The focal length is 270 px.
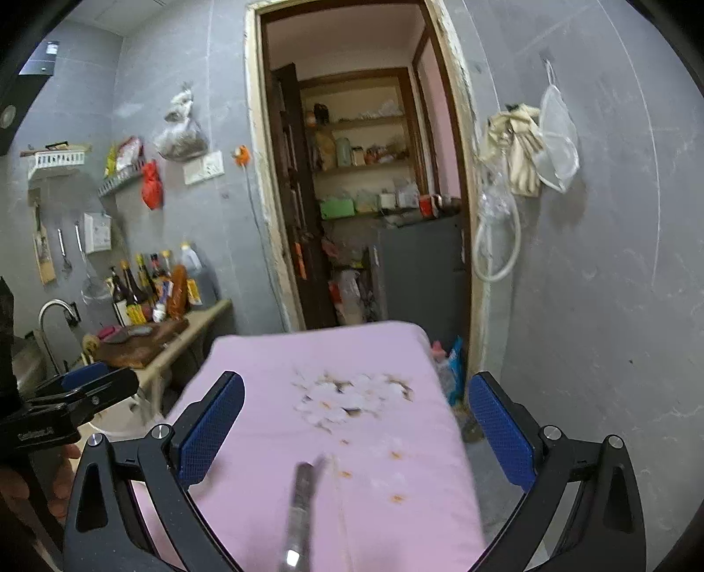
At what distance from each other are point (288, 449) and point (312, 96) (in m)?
2.392

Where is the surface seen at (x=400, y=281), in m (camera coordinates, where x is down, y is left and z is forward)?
(-0.076, -0.223, 1.294)

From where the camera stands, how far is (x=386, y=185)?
2072mm

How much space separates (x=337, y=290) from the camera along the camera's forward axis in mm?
1871

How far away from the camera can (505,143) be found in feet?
1.912

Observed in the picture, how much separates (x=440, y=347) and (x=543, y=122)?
1.214 metres

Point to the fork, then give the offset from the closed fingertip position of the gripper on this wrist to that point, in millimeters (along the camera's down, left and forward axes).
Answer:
(302, 497), offset (194, 61, 115)

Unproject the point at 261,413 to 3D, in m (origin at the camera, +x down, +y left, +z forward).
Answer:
(0.190, 0.151, 0.397)

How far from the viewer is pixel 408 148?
1.893 m

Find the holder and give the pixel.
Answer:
[119,414]

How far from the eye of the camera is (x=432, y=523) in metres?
0.194

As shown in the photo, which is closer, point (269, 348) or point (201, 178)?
point (269, 348)

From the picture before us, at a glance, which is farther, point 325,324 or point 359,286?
point 359,286

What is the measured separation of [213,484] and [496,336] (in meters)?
1.051

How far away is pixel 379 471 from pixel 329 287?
160.7 cm

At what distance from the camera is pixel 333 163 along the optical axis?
1.939 meters

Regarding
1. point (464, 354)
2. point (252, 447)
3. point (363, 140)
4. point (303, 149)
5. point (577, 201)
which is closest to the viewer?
point (252, 447)

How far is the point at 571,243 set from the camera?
506mm

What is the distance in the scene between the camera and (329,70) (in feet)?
5.205
